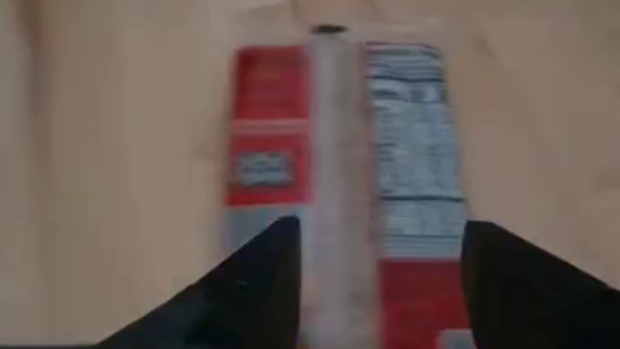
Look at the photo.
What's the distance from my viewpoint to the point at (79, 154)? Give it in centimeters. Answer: 26.5 centimeters
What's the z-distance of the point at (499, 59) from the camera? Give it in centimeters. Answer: 28.1 centimeters
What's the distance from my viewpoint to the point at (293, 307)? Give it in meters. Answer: 0.095 meters
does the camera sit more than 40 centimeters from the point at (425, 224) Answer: no
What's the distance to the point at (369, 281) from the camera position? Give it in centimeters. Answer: 22.6 centimeters
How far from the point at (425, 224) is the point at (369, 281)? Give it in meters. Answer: 0.034 meters
